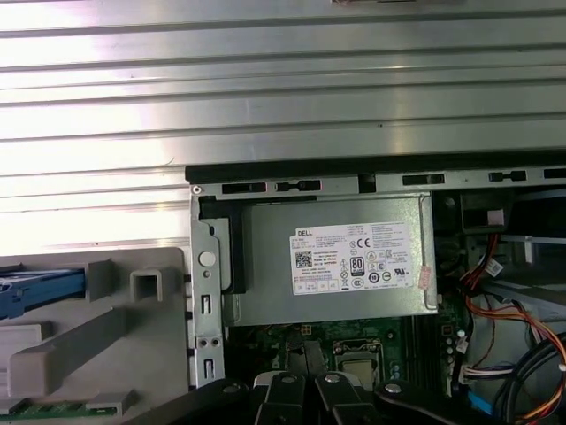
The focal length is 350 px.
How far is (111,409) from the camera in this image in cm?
34.3

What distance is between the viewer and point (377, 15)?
393 mm

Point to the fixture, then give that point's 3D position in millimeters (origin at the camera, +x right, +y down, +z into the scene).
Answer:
(89, 355), at (-165, 118, 296)

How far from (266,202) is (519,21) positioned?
0.40 meters

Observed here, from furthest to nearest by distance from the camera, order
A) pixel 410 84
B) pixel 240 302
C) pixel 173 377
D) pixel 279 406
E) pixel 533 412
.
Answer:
1. pixel 410 84
2. pixel 173 377
3. pixel 533 412
4. pixel 240 302
5. pixel 279 406

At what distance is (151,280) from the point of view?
35.5 centimetres

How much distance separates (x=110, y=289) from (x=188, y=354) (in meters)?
0.11

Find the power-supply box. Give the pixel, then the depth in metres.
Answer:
(336, 257), 0.224 metres

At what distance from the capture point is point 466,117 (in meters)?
0.39

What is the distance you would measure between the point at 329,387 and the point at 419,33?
16.28 inches

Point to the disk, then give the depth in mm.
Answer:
(40, 293), 272 mm

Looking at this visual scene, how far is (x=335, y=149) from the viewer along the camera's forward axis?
1.271 ft

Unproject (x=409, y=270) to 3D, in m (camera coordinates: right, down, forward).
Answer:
(0.081, 0.034, 0.225)

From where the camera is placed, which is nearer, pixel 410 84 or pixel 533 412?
pixel 533 412

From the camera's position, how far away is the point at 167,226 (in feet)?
1.25

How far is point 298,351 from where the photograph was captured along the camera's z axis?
145 mm

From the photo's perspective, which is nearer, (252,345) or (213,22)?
(252,345)

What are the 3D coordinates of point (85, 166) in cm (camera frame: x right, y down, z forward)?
(-21.7, -5.5, 38.0)

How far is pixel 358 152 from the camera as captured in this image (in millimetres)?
388

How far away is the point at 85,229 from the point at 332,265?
0.959 ft
